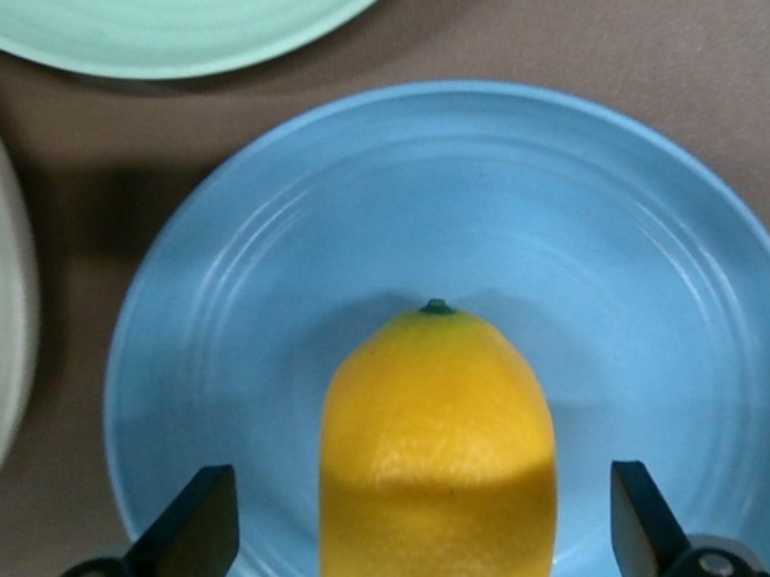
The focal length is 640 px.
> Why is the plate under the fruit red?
The plate under the fruit is actually blue, not red.
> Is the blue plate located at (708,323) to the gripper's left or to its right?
Pretty sure it's right.
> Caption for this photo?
Gripper over a lemon on a plate
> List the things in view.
lemon, blue plate, light green plate, whitish dish edge, black gripper fingers, brown surface
